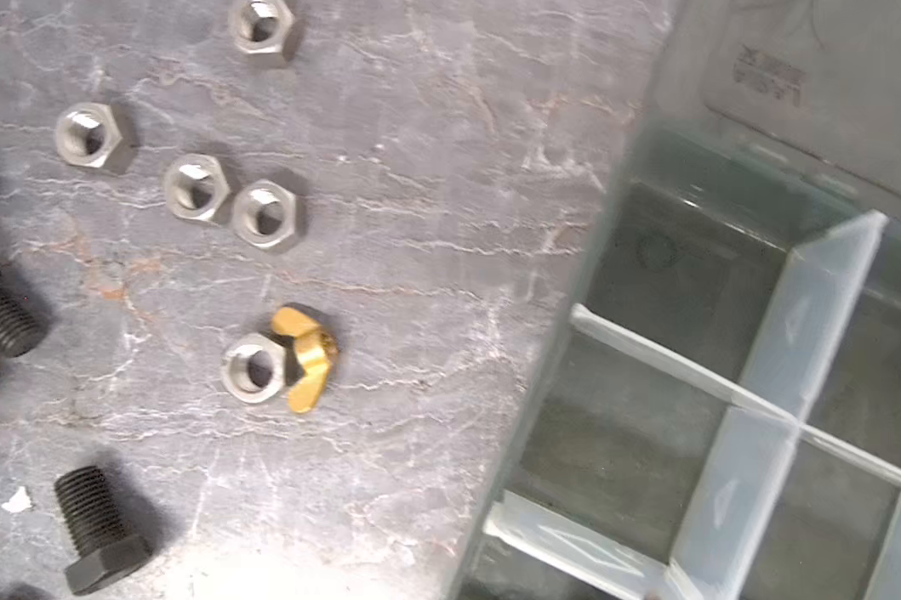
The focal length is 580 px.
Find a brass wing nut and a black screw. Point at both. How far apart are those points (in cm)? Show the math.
Brass wing nut: pixel (312, 341), depth ≈ 21.6 cm
Black screw: pixel (114, 550), depth ≈ 20.7 cm
Gap in the image plane ≈ 9.8 cm
Depth gap = 21.6 - 20.7 = 0.9 cm
Distance = √(gap in the image plane² + depth gap²) = √(9.8² + 0.9²) = 9.8 cm
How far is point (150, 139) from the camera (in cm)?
23.2
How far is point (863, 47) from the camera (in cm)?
22.9
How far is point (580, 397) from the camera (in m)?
0.223
